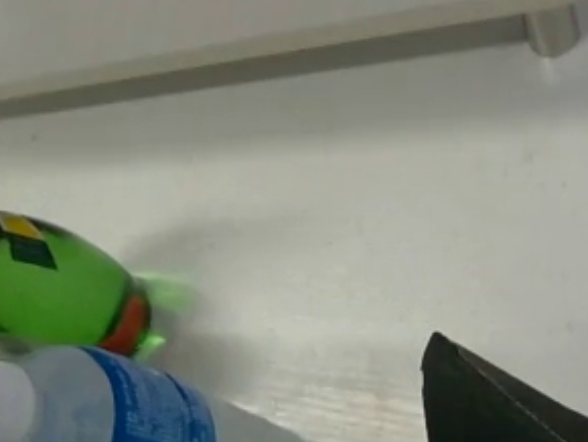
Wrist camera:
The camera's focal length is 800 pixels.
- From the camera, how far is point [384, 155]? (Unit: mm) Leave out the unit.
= 443
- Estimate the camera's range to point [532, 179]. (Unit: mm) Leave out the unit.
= 404
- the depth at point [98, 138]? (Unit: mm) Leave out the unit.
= 537
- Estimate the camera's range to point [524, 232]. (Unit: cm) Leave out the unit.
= 39.5
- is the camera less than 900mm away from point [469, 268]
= yep
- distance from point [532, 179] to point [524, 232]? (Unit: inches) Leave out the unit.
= 1.1
